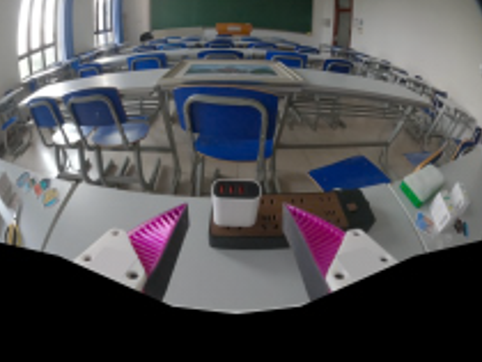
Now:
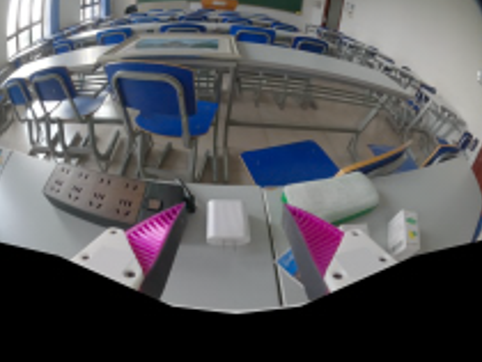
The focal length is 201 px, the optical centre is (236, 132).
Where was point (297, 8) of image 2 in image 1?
[307, 28]
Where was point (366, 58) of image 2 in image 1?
[380, 72]
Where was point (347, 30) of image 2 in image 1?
[359, 47]
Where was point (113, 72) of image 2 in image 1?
[185, 96]
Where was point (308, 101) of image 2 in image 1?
[337, 121]
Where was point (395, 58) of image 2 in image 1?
[408, 69]
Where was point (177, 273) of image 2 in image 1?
hidden
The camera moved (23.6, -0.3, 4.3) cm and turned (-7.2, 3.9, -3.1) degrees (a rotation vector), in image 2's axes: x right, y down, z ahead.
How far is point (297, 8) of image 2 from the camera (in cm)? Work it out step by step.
Same point in image 1: (307, 28)
Lens distortion: too large to triangulate
Depth by eye ≈ 565.2 cm
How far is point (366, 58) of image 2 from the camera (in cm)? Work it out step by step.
Same point in image 1: (380, 72)
Lens distortion: too large to triangulate
Depth by eye ≈ 322.5 cm
